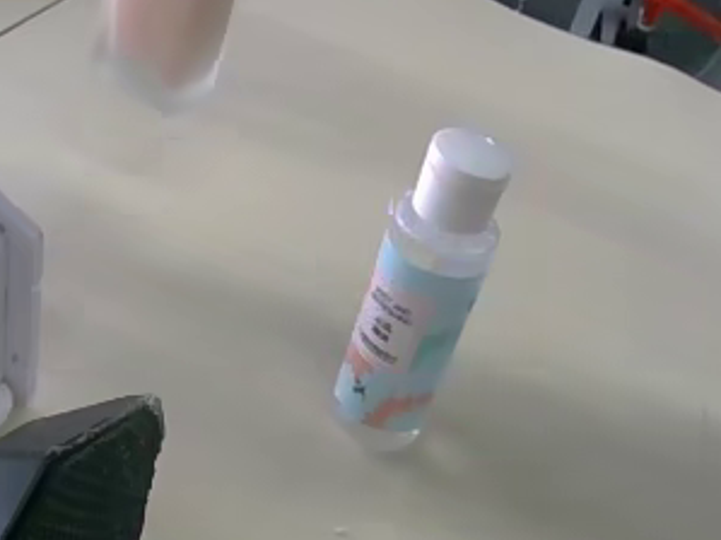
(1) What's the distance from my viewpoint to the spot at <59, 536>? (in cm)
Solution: The estimated depth of the spot at <59, 536> from the camera is 7.4 cm.
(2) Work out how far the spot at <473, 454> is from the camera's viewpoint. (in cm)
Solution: The camera is separated from the spot at <473, 454> by 31.1 cm.
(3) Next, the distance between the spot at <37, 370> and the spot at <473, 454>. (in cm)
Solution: In the real scene, the spot at <37, 370> and the spot at <473, 454> are separated by 14.0 cm, point to point.
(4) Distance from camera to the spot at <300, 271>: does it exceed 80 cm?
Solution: No
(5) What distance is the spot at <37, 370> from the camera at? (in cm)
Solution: The z-distance from the camera to the spot at <37, 370> is 29.4 cm.
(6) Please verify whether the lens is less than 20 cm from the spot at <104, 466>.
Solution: Yes
